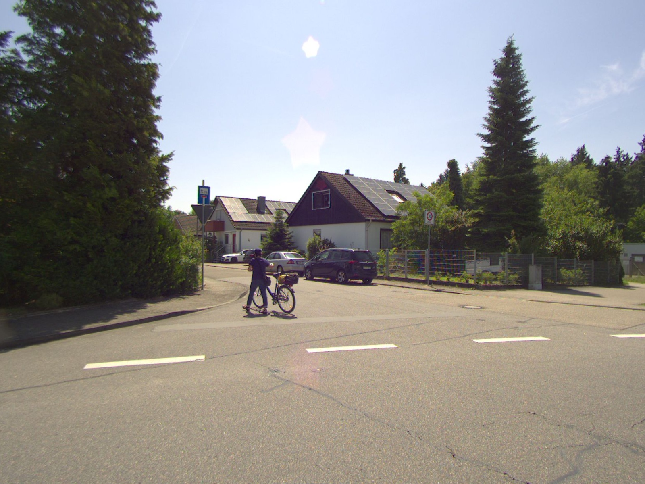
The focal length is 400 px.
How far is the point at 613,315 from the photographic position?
9620 mm

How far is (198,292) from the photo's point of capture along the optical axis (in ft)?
40.4

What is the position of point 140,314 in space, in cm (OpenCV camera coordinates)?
(-380, 147, 828)

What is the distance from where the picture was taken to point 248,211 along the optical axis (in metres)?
45.8

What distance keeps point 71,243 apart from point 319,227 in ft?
73.7

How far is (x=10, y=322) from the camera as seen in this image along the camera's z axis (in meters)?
7.22

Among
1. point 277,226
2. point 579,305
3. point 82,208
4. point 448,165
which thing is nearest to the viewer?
point 82,208

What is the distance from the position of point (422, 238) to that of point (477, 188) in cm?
443

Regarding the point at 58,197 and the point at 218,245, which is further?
the point at 218,245

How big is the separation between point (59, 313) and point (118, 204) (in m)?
2.72

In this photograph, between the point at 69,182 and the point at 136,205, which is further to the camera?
the point at 136,205

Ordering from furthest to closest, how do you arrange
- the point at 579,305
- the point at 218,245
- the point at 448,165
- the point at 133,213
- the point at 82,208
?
the point at 448,165 → the point at 218,245 → the point at 579,305 → the point at 133,213 → the point at 82,208

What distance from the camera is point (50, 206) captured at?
368 inches

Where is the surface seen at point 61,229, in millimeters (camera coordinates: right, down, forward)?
(-5797, -268, 8794)

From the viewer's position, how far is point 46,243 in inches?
370

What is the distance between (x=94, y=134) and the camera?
9584mm

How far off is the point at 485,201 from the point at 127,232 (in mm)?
19900

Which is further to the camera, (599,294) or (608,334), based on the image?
(599,294)

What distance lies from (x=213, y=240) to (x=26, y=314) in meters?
38.8

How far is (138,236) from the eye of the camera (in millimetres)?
10364

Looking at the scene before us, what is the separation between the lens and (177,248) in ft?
41.3

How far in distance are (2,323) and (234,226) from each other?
1436 inches

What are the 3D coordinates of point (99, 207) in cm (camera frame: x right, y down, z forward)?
(-538, -79, 955)
